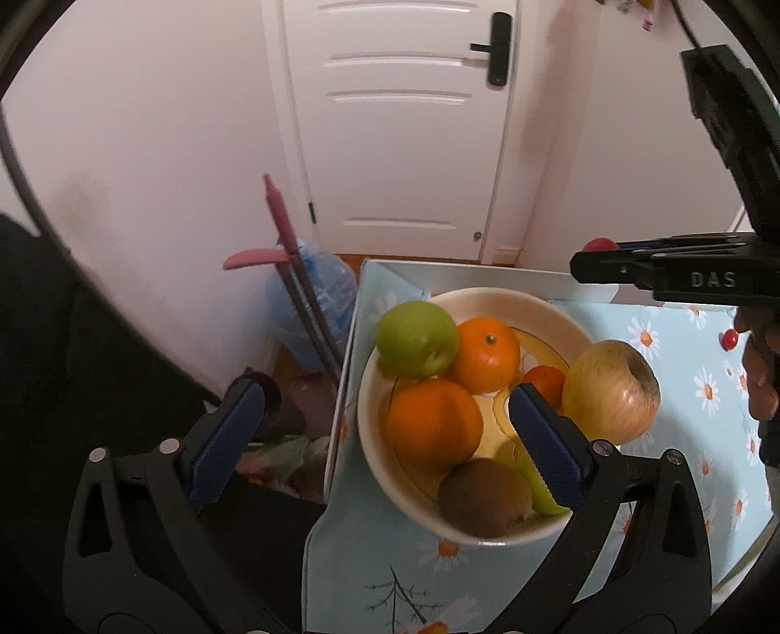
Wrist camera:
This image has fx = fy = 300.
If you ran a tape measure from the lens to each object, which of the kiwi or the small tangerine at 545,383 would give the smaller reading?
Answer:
The kiwi
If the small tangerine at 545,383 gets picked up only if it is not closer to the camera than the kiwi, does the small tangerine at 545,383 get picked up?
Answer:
Yes
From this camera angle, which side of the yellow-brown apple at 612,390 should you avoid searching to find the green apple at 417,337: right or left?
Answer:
Right
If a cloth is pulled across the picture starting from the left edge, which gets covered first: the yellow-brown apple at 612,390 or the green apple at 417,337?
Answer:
The green apple
